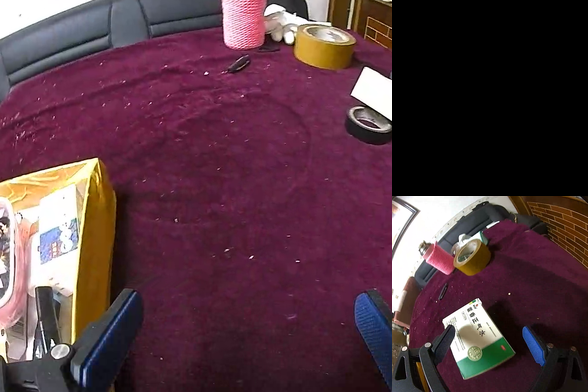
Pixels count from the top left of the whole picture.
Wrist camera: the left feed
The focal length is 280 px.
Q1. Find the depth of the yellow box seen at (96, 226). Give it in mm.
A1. 192 millimetres

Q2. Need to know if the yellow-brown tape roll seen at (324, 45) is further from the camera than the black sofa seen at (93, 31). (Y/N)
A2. N

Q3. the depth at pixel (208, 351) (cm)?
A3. 15.2 centimetres

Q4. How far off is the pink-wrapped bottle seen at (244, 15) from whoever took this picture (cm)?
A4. 42.4 centimetres

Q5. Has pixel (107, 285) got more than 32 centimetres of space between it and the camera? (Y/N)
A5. N

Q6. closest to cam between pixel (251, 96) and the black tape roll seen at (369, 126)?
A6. the black tape roll seen at (369, 126)

